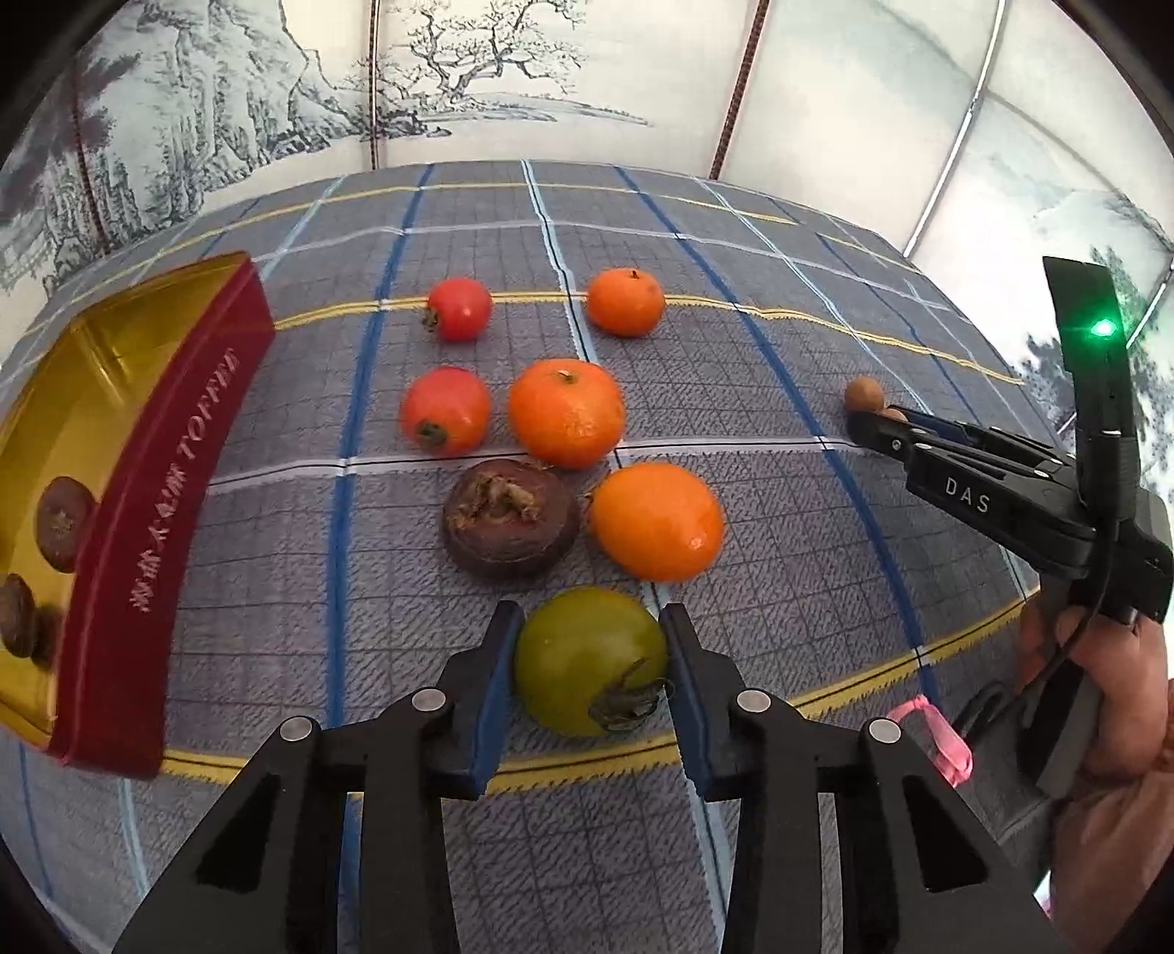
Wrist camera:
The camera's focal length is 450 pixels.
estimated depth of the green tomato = 4 inches
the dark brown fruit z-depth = 5 inches
